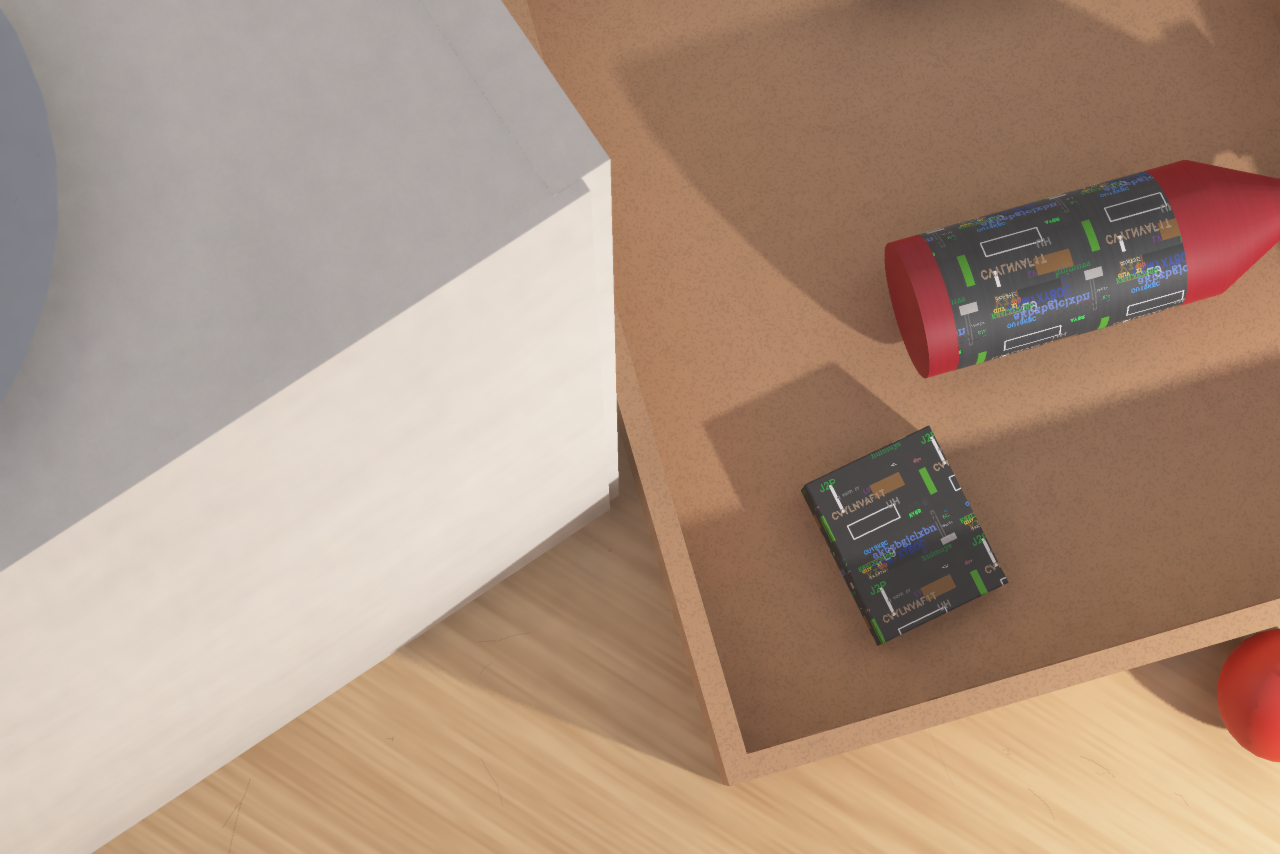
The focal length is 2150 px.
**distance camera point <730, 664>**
107 centimetres from the camera.

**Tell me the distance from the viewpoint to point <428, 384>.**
Looks like 56 centimetres.

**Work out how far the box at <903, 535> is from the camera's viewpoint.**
Roughly 105 centimetres from the viewpoint.

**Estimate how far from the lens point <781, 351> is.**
109 centimetres, roughly.

